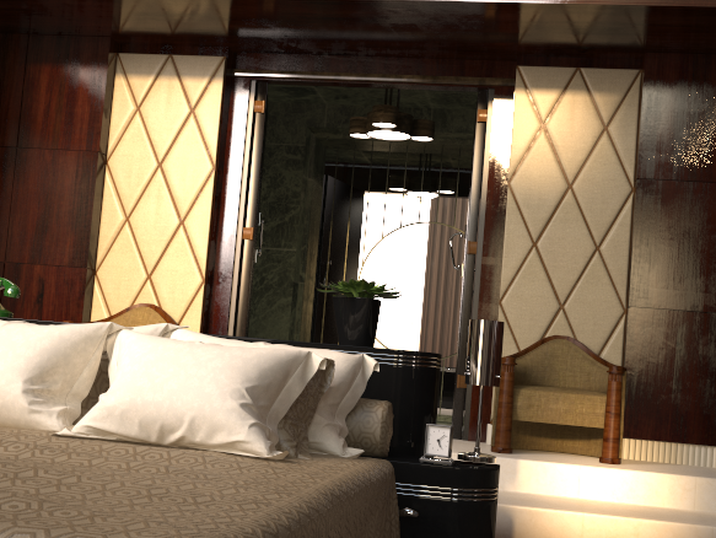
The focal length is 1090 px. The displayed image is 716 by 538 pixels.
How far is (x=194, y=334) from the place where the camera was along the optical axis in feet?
9.99

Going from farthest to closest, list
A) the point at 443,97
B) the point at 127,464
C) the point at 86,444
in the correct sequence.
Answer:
the point at 443,97 > the point at 86,444 > the point at 127,464

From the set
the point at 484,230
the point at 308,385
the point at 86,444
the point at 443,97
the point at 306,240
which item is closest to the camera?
the point at 86,444

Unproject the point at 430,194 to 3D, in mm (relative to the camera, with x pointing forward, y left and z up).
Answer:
(7369, -487, 500)

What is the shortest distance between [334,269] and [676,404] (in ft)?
9.63

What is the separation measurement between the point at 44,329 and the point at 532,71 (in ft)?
11.2

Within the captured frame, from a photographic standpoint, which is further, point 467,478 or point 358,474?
point 467,478

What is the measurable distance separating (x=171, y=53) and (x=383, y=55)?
113 centimetres

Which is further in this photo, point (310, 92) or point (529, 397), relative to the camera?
point (310, 92)

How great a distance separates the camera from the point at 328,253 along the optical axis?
24.4 ft

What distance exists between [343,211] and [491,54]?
2227 millimetres

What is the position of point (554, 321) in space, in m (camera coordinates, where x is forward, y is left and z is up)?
(5.27, -0.95, -0.25)

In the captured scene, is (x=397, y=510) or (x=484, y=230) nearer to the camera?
(x=397, y=510)

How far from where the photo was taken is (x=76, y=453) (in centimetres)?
204

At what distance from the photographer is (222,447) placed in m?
2.44

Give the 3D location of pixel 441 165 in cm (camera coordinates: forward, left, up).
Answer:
(739, -56, 70)

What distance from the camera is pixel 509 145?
18.1ft

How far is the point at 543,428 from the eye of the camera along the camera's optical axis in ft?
16.8

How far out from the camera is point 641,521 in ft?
13.0

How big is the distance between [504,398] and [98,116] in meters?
2.56

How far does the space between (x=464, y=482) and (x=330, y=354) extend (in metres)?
0.49

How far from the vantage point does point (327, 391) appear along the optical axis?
2.83 metres

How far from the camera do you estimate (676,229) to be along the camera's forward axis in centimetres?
513
